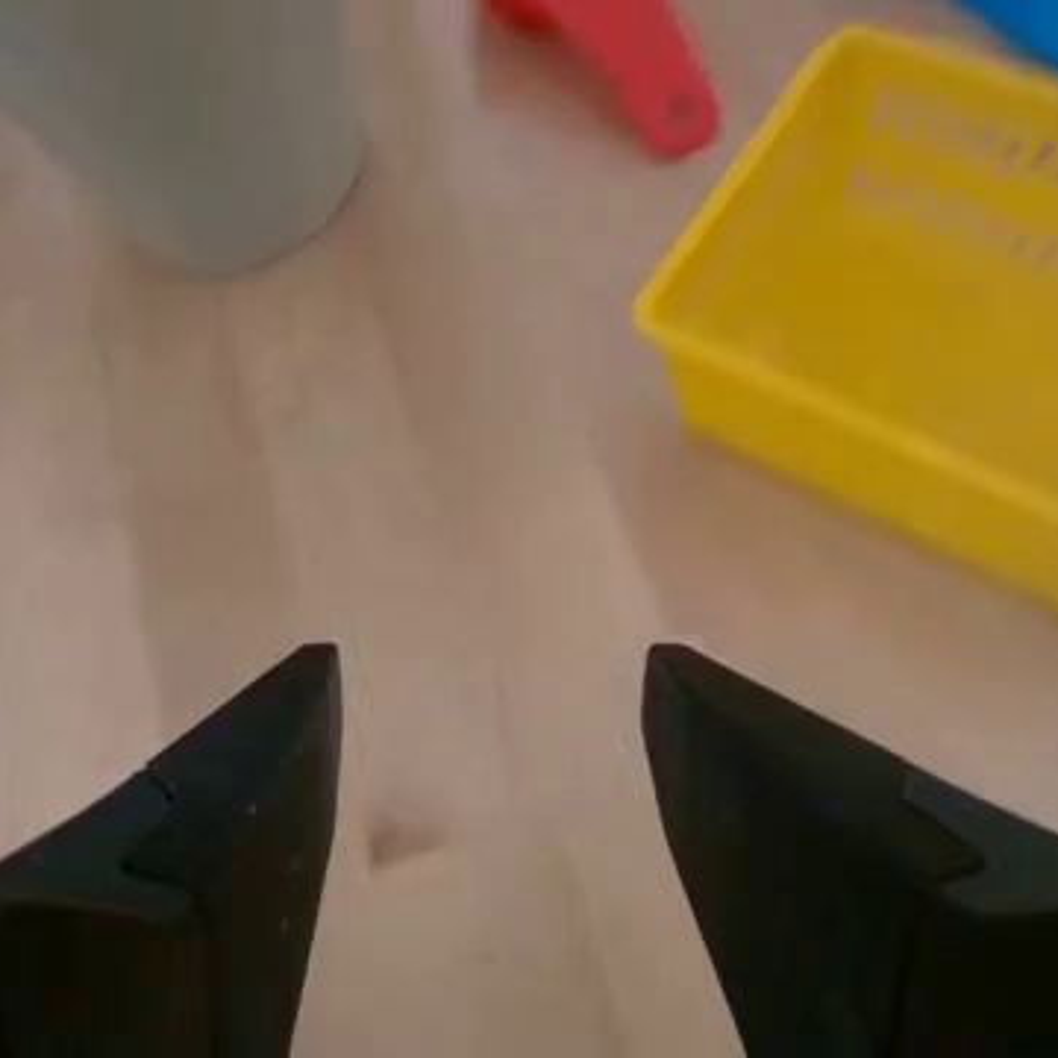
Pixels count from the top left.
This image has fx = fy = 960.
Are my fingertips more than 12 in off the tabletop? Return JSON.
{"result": false}
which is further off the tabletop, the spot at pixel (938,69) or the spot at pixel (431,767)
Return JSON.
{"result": "spot at pixel (938,69)"}
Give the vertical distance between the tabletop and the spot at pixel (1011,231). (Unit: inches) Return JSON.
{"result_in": 0.8}
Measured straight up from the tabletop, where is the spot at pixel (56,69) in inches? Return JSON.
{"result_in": 3.9}
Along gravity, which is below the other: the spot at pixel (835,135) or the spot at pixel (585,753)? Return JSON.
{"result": "spot at pixel (585,753)"}
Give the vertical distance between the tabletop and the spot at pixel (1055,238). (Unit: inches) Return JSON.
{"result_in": 0.9}
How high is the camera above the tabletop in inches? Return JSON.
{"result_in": 10.0}
